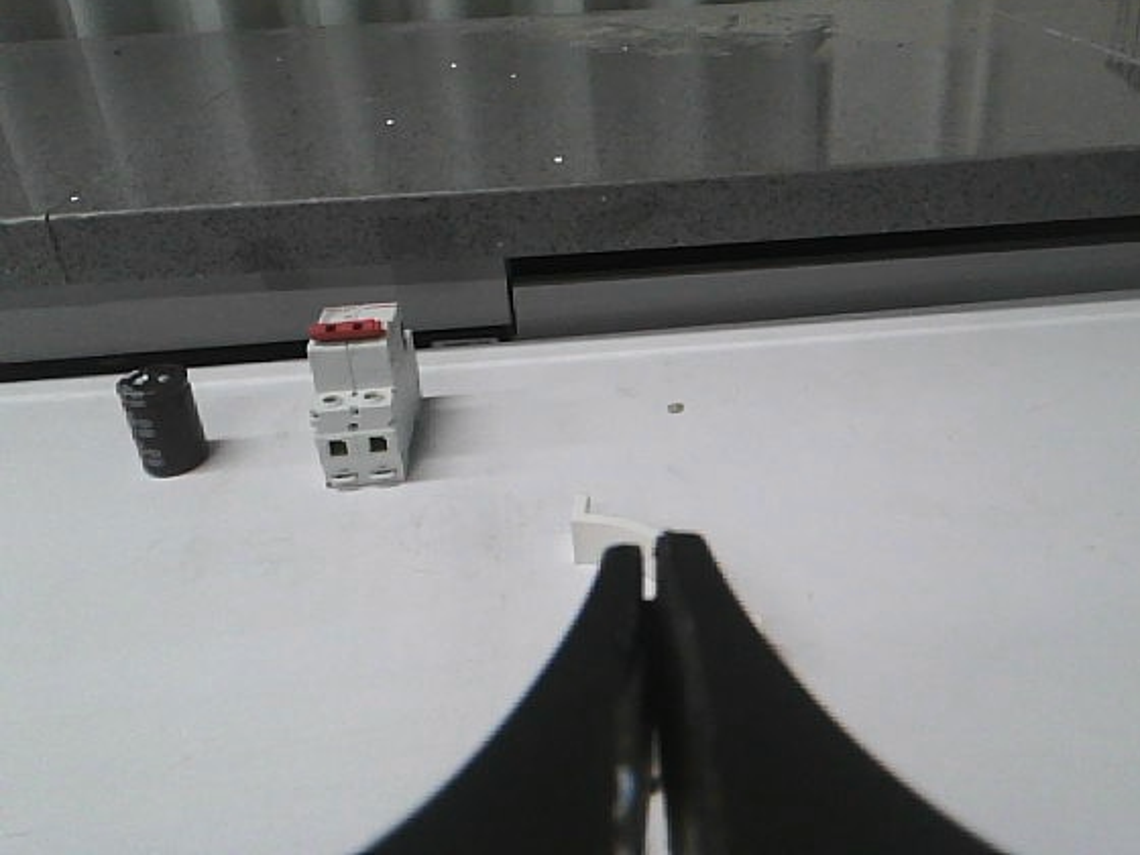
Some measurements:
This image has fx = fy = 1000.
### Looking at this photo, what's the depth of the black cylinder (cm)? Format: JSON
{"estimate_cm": 46.2}

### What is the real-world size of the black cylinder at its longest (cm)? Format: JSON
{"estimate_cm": 5.3}

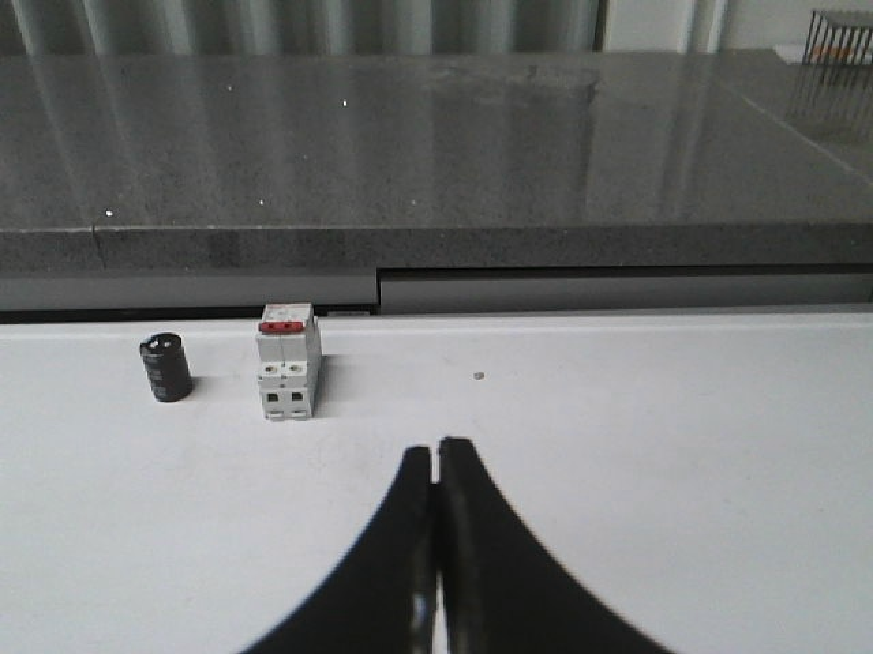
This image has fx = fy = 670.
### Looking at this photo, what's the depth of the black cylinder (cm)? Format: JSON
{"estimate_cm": 50.4}

